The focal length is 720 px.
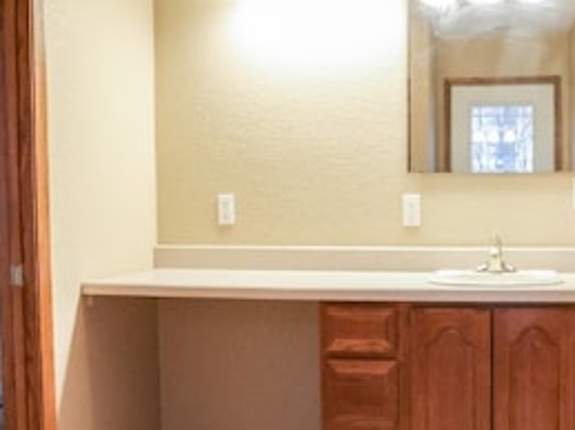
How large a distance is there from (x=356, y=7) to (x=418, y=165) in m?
0.61

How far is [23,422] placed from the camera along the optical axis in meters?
2.22

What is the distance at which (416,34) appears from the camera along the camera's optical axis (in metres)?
2.58

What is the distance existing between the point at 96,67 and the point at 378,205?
1027 millimetres

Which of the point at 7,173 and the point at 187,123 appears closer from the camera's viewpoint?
the point at 7,173

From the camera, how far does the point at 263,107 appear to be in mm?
2755

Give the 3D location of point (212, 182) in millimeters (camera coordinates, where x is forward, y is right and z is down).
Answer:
(2814, -262, -114)

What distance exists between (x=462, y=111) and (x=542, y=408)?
1089 millimetres

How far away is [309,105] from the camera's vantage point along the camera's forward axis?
2.71 metres

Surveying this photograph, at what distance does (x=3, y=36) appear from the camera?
2.22 m

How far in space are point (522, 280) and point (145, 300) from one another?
1409 millimetres

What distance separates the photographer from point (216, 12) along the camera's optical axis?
282cm

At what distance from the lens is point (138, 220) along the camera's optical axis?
2.74m

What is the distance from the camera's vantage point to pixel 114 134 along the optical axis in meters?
2.60

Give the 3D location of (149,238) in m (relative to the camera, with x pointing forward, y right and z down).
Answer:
(2.82, -0.49, 0.09)

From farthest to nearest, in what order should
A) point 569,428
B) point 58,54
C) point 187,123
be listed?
point 187,123 → point 58,54 → point 569,428

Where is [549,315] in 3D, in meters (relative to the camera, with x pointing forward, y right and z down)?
(1.98, 0.76, 0.29)

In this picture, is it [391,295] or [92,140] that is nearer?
[391,295]

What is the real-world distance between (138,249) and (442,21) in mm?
1358

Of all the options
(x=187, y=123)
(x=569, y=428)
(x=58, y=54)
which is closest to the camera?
(x=569, y=428)

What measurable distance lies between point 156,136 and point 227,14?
52 cm

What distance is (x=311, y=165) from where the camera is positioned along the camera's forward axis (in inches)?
106
